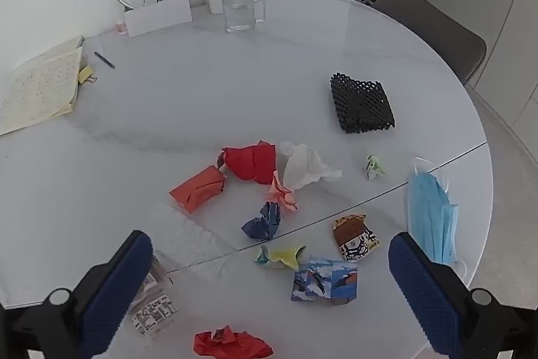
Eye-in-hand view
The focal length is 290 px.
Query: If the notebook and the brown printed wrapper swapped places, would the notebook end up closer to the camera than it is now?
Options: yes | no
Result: yes
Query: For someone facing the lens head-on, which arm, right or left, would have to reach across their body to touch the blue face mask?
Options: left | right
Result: right
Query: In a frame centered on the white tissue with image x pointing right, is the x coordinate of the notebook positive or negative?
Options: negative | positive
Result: negative
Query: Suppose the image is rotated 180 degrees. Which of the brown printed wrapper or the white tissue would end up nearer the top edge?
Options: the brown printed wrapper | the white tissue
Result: the brown printed wrapper
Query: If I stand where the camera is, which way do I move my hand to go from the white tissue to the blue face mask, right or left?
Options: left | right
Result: right
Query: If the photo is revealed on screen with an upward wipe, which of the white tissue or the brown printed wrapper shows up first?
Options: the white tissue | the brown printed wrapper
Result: the brown printed wrapper
